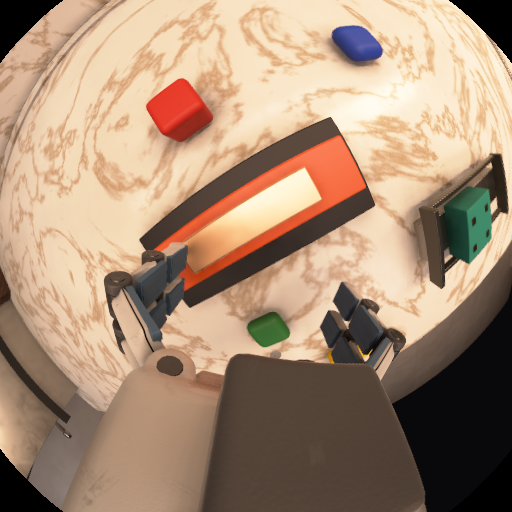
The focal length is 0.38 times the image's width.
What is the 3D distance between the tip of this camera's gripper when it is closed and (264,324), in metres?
0.107

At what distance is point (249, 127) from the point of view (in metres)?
0.177

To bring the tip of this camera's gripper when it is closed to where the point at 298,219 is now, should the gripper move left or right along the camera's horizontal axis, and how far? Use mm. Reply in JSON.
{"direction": "right", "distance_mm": 31}

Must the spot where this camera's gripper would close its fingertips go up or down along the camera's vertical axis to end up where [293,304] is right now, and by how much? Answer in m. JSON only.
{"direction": "down", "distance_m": 0.037}

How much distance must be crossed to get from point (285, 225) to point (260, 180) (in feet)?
0.134

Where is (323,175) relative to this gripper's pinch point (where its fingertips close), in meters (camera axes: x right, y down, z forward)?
(0.050, -0.091, -0.010)

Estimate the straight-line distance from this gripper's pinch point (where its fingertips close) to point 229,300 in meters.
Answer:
0.113

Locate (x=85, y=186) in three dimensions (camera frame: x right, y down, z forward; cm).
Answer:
(-25.7, -10.5, 19.7)

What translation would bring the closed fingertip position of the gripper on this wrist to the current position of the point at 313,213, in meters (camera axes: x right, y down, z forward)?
(0.043, -0.061, 0.000)

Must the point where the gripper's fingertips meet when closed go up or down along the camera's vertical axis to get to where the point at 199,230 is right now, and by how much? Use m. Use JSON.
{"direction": "up", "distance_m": 0.048}

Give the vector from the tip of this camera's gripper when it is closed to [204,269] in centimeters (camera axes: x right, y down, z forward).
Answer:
(-4.9, -1.5, 2.0)

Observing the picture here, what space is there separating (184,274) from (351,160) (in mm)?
177

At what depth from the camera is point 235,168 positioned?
177 millimetres

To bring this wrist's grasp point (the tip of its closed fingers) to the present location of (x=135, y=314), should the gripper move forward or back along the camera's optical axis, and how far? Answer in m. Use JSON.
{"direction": "back", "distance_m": 0.088}

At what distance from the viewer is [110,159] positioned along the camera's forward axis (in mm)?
186

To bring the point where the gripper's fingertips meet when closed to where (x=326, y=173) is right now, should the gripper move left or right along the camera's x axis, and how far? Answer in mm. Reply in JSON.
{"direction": "right", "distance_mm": 52}

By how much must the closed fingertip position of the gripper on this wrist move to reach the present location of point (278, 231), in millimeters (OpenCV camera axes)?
(15, -47, 7)

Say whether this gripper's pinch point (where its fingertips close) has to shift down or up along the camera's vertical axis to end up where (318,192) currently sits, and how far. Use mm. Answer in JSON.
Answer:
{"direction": "up", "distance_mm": 75}

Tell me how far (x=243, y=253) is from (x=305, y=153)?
0.096 metres

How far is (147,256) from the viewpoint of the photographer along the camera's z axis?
0.331ft
